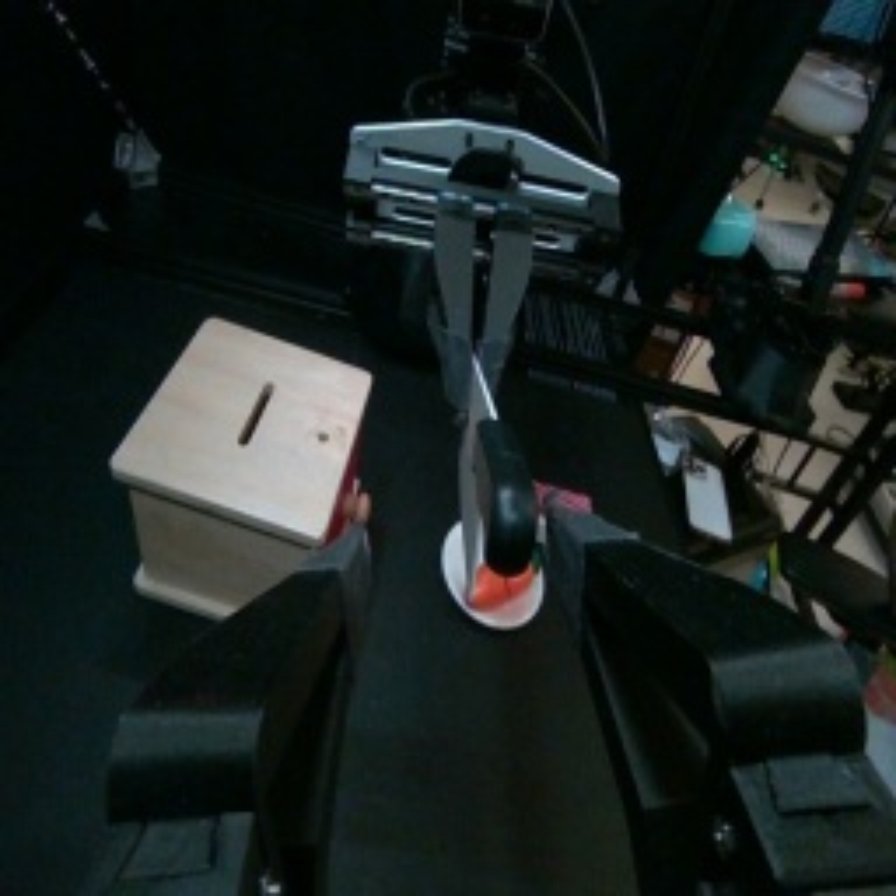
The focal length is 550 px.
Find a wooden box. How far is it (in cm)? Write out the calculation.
Position in the image: (239, 463)
Opposite edges: (127, 438), (339, 512)
Size in the image = √((339 − 127)² + (512 − 438)²) = 225 px
True size ≈ 14.7 cm
Depth = focal length × true size / size in the image = 550 × 14.7 / 225 = 35.9 cm
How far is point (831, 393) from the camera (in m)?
2.45
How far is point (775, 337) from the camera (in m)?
0.74
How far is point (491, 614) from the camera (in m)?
0.49
